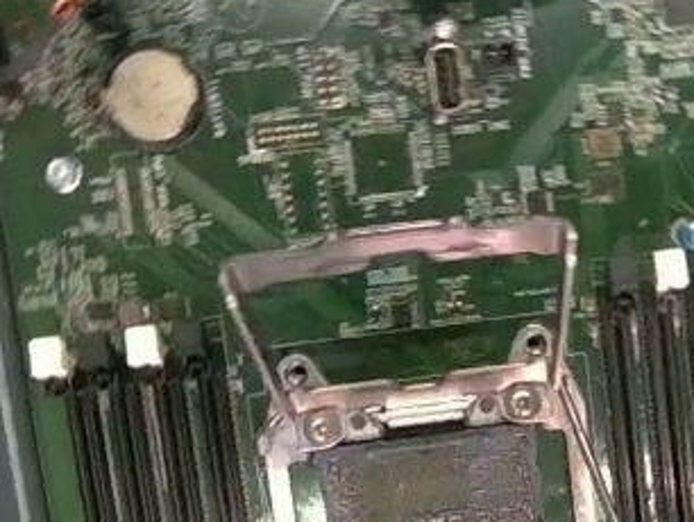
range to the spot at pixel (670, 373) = 0.203 m
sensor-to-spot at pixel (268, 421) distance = 0.211 m
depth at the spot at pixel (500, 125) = 0.209 m
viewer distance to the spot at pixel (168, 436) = 0.213 m
